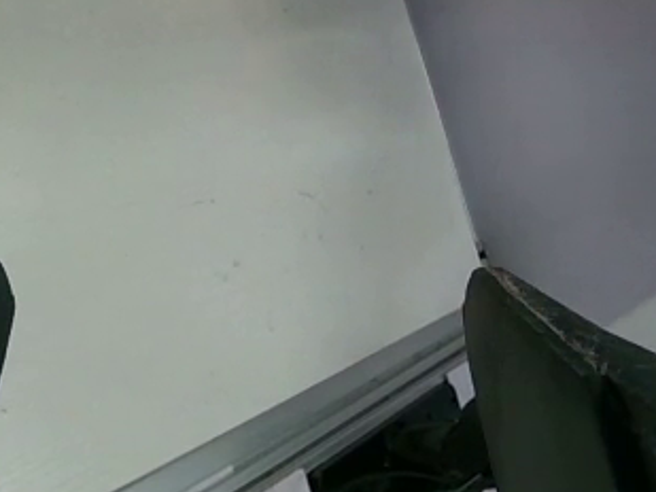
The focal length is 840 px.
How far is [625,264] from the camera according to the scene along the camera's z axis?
2.741 feet

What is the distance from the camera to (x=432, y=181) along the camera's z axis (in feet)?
2.694

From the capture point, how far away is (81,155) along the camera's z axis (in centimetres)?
51.8

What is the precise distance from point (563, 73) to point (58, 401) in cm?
58.0

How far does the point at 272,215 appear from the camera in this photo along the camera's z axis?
2.109ft

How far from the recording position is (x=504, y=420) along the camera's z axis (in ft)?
0.428

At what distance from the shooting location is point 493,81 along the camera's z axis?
2.842 ft

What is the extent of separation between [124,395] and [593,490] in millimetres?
451

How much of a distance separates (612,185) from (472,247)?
0.146 metres

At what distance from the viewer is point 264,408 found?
1.969ft

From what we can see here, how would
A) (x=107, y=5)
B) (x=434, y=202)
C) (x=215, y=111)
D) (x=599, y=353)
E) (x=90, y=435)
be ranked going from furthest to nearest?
(x=434, y=202) > (x=215, y=111) > (x=107, y=5) > (x=90, y=435) > (x=599, y=353)

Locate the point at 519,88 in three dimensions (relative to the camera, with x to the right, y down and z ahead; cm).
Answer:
(19.3, -16.1, 85.3)

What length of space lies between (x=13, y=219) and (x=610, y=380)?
43.8cm

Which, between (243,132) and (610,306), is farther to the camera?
(610,306)

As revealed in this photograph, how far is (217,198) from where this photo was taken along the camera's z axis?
23.66 inches

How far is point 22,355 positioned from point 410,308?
0.382 meters

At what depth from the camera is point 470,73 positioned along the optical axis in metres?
0.878

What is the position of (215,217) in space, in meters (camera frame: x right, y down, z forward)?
(-0.081, -0.021, 0.596)

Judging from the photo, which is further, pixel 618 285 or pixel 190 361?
pixel 618 285

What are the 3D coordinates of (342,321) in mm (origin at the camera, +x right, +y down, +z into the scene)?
(11, 60, 683)

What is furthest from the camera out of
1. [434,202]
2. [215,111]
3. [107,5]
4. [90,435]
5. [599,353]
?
[434,202]

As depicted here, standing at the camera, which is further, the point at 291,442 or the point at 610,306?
the point at 610,306

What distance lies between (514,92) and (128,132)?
454 mm
